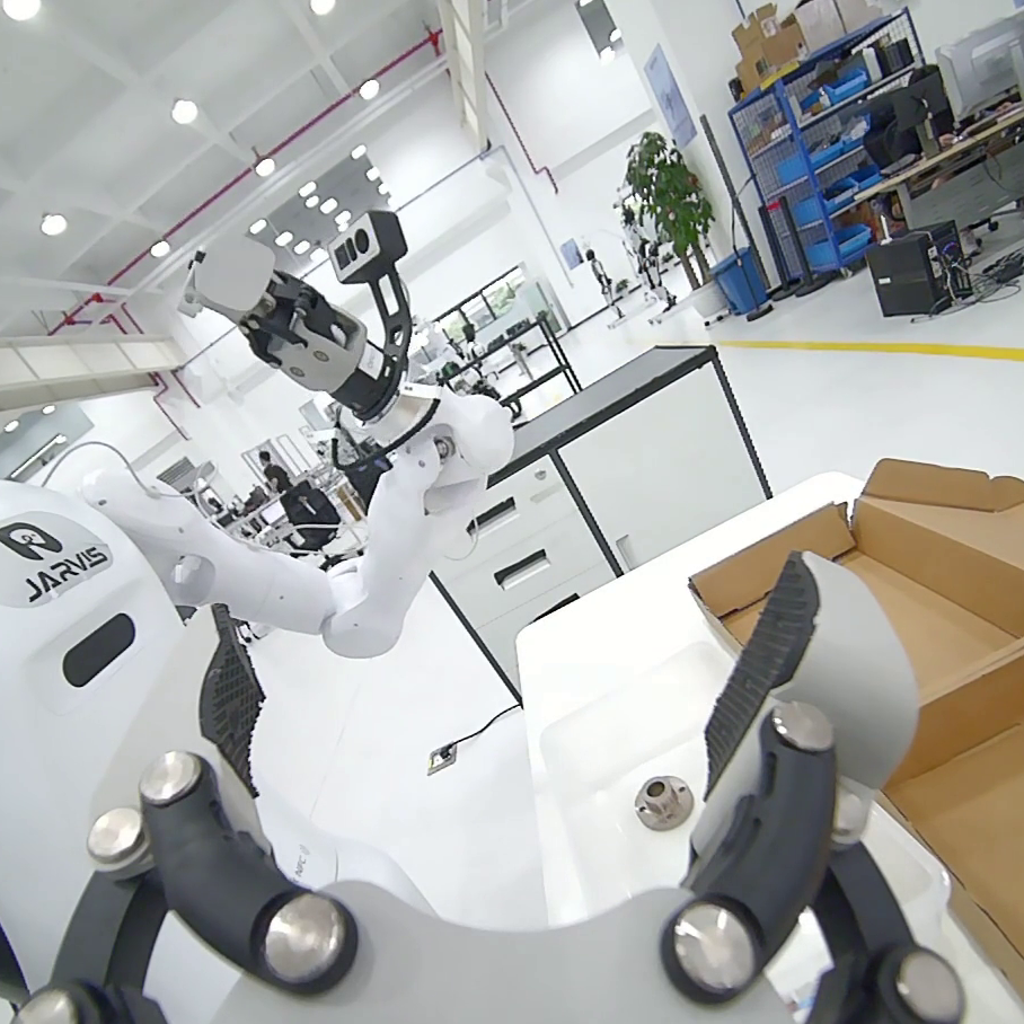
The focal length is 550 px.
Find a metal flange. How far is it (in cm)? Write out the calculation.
Location: (667, 801)
Edge pixels: (664, 776), (664, 831)
Apparent size = 831 − 776 = 55 px
Actual size ≈ 4.8 cm
Distance = focal length × actual size / apparent size = 550 × 4.8 / 55 = 48.0 cm
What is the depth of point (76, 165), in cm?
416.4
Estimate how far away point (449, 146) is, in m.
5.736
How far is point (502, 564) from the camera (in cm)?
115.8
